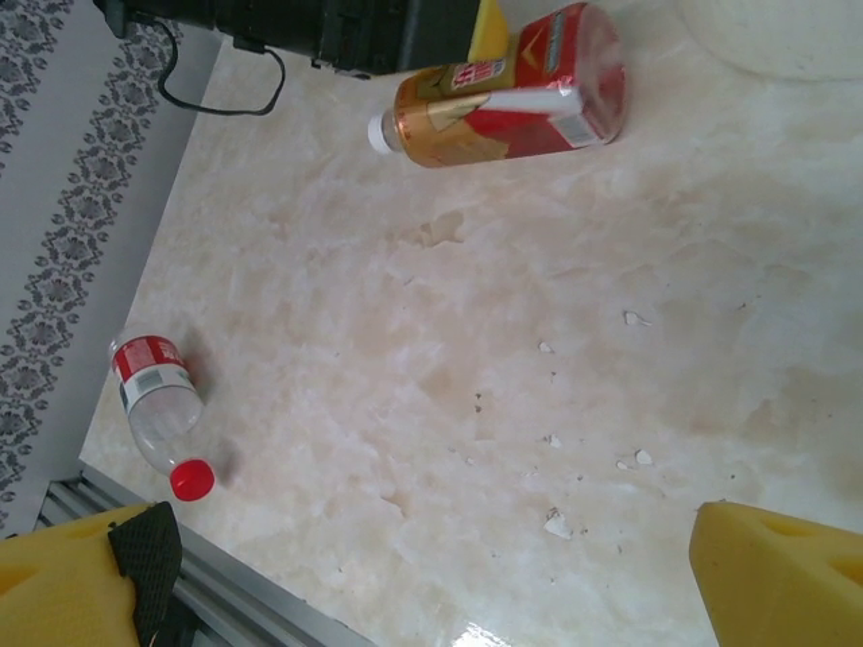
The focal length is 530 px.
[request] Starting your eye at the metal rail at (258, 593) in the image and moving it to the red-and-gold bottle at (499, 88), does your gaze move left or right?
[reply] right
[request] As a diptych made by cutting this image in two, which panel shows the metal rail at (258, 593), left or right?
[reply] left
